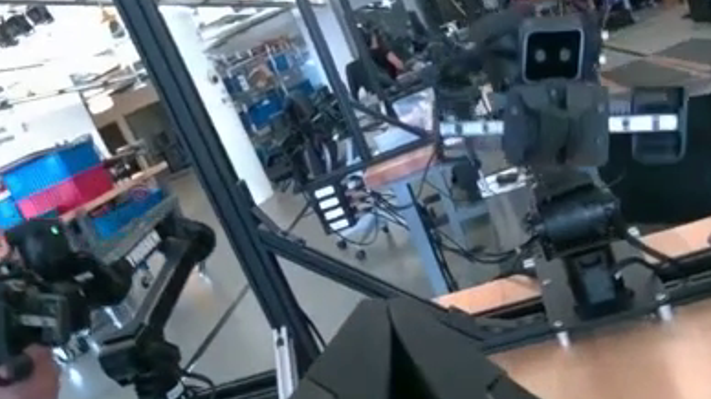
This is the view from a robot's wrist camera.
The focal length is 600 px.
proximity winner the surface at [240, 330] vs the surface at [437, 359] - The surface at [437, 359]
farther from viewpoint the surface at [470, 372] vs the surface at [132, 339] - The surface at [132, 339]
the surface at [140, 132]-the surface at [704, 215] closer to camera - The surface at [704, 215]
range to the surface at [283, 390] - 69 centimetres
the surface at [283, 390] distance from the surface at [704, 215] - 221 centimetres
